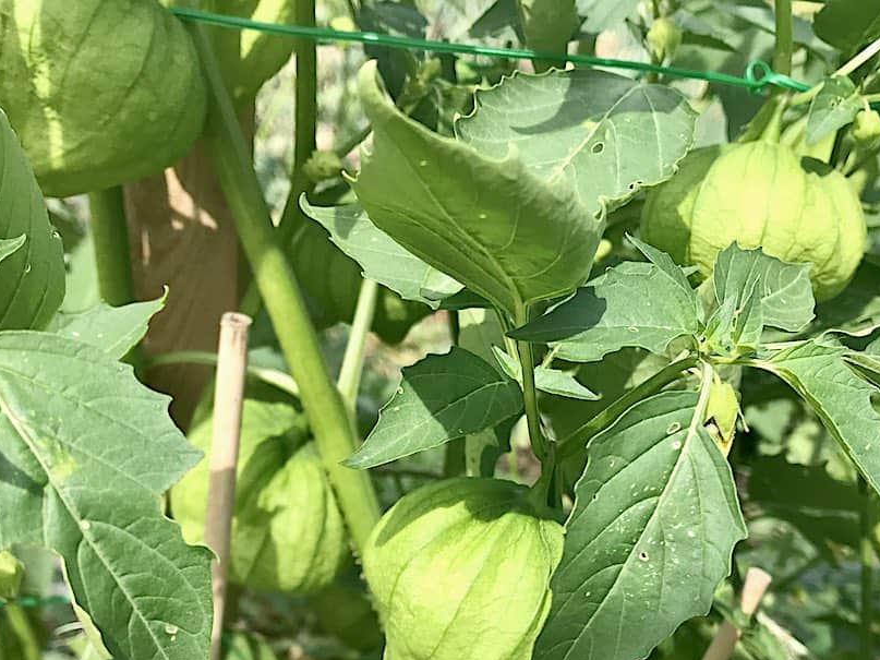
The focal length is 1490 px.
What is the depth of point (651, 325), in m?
0.354
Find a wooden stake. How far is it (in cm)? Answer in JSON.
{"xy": [216, 543], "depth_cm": 44.7}
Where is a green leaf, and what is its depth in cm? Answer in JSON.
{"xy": [93, 504], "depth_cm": 32.8}
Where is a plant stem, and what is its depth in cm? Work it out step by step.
Location: (285, 302)
Edges: (191, 27), (368, 539)
Size in the image = sqrt((368 - 191)**2 + (539 - 27)**2) = 542 px
Physical size ~ 16.4 cm
Distance from the camera = focal length * physical size / size in the image = 1490 * 16.4 / 542 = 45.1 cm
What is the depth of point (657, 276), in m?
0.360
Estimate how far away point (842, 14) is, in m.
0.423
